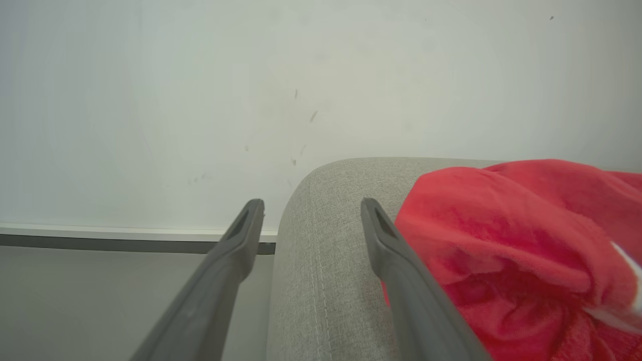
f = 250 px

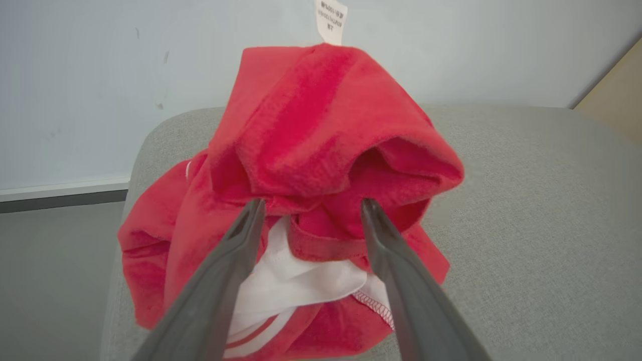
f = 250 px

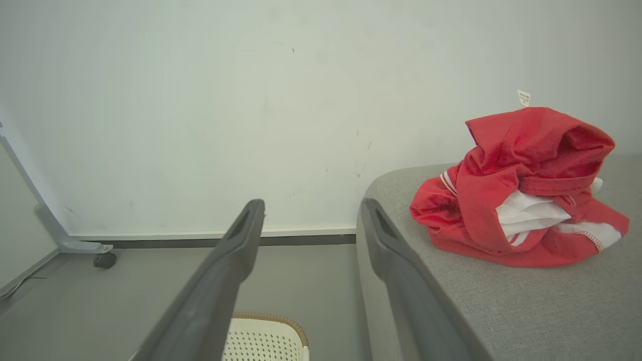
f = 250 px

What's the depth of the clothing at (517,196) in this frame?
roughly 0.266 m
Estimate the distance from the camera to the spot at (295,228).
roughly 0.808 m
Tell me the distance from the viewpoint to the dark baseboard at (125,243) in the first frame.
roughly 0.542 m
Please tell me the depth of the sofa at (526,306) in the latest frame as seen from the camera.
roughly 0.229 m
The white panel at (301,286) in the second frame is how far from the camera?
roughly 0.116 m
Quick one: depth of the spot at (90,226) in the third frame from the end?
roughly 0.513 m
